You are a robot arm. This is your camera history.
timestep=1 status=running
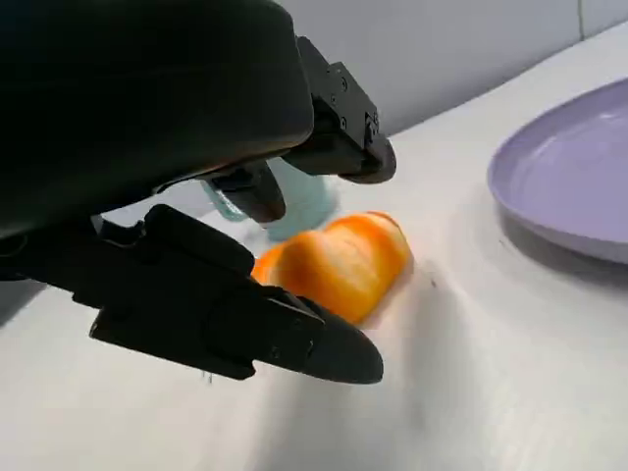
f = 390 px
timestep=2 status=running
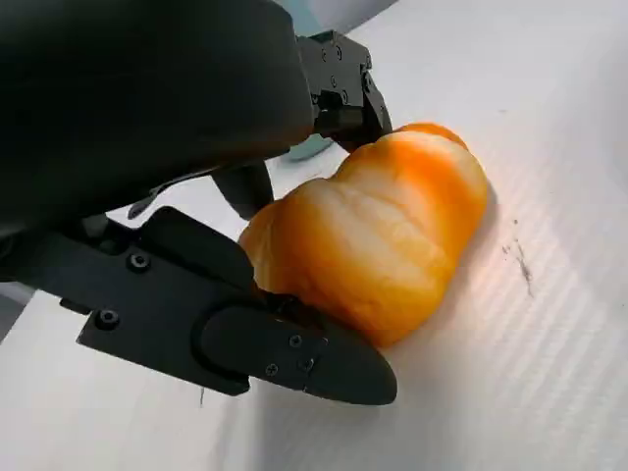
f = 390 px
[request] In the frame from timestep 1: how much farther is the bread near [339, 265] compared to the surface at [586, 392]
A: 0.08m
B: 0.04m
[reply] A: 0.08m
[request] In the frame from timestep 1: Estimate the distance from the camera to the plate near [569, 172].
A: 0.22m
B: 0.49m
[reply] A: 0.22m
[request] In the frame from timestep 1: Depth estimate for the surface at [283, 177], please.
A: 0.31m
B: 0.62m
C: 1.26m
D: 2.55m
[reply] A: 0.31m
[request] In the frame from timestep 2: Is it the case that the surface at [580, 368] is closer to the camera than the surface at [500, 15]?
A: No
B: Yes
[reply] B: Yes
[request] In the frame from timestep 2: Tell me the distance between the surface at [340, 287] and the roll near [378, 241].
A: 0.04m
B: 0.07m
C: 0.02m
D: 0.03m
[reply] C: 0.02m
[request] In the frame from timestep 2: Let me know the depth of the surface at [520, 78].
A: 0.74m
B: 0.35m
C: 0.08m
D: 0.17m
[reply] D: 0.17m
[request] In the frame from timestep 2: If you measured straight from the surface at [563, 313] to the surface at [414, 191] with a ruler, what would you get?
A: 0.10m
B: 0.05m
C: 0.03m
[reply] B: 0.05m
